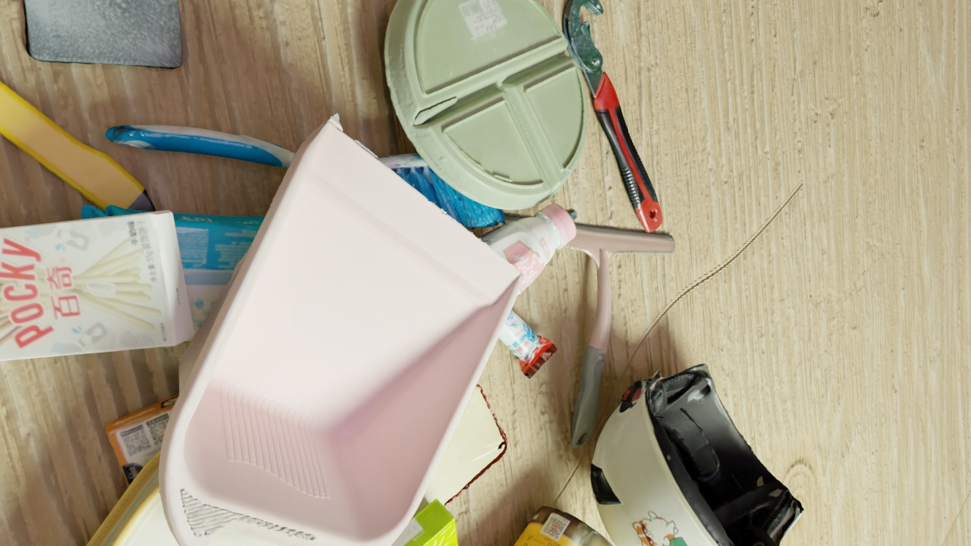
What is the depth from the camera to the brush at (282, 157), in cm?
57.0
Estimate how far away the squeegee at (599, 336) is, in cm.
75.2
